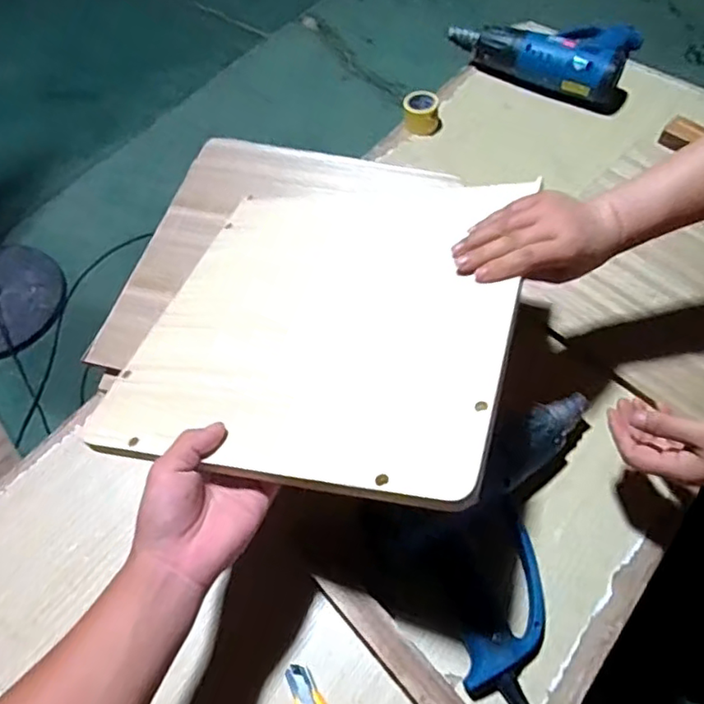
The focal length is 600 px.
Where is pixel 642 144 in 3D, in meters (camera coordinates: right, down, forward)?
(0.408, -0.291, 0.843)

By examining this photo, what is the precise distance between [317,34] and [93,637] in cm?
275.2

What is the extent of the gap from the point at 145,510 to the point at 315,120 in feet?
7.80

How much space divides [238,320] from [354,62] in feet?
7.44

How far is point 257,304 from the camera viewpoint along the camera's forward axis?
25.32 inches

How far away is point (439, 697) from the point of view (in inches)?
20.08

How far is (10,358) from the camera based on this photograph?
1.83 metres

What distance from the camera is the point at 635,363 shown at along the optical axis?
2.250 ft

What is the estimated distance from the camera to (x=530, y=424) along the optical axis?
0.60 m

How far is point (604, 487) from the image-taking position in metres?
0.63

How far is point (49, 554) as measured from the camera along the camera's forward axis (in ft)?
2.05

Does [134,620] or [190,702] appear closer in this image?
[134,620]

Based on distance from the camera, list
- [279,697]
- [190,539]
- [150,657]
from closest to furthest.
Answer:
1. [150,657]
2. [190,539]
3. [279,697]

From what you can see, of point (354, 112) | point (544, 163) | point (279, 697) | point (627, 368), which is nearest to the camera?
point (279, 697)

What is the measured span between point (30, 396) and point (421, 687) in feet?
5.41

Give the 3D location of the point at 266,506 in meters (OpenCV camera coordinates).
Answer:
(-0.067, 0.121, 0.469)

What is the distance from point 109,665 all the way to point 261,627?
215mm

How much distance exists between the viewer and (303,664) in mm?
555

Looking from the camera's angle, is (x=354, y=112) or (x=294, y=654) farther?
(x=354, y=112)

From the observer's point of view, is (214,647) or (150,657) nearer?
(150,657)

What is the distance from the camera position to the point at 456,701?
510mm

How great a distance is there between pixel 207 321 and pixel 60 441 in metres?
0.23

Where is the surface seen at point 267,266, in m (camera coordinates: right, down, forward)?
(-0.093, -0.095, 0.665)
